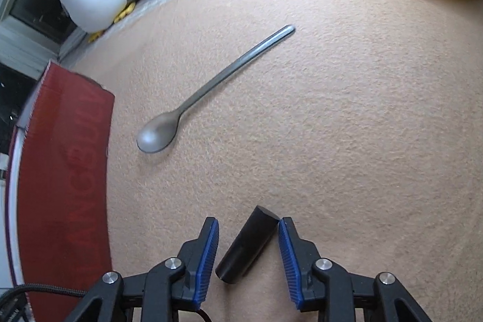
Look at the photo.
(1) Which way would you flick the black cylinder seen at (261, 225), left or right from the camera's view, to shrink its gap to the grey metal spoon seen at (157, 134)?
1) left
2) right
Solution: 1
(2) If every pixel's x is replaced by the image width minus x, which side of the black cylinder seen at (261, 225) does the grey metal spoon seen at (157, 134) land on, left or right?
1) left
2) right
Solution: 2
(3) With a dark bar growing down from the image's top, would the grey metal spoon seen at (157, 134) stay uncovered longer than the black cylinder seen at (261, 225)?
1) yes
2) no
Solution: 2
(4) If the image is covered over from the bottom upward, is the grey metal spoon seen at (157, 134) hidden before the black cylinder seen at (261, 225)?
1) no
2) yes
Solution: 1
